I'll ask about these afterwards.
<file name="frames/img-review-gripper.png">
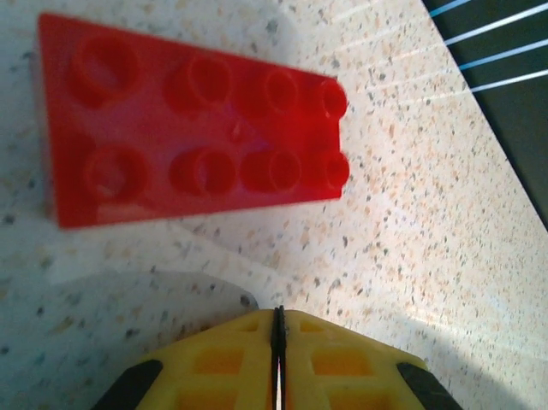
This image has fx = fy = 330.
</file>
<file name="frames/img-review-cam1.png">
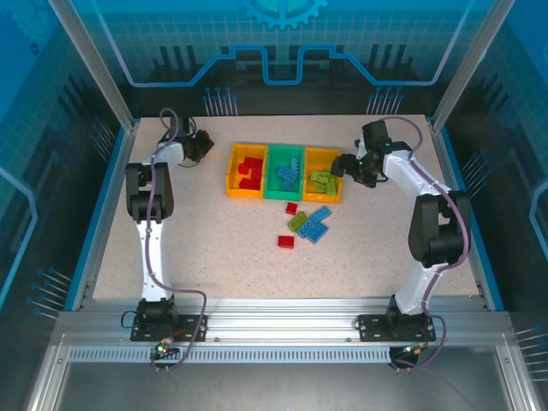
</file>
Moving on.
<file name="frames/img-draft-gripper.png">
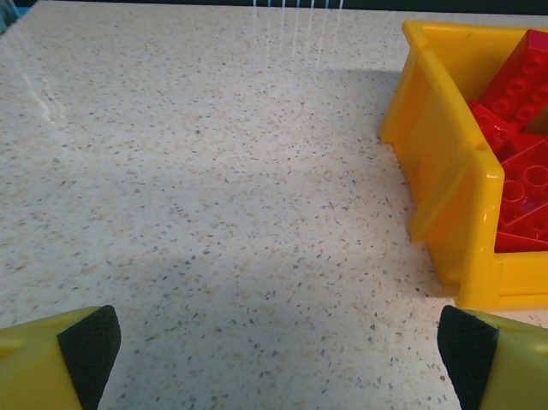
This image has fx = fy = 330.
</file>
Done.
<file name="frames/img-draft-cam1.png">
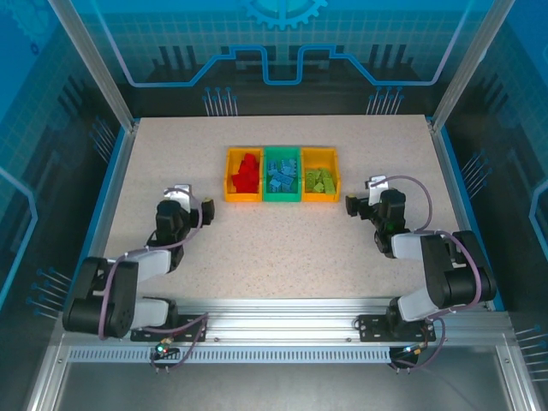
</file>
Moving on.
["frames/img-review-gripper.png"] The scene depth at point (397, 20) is 13.5 centimetres.
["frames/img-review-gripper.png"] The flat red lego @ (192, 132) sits 6.2 centimetres from the camera.
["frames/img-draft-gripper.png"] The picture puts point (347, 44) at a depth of 36.4 centimetres.
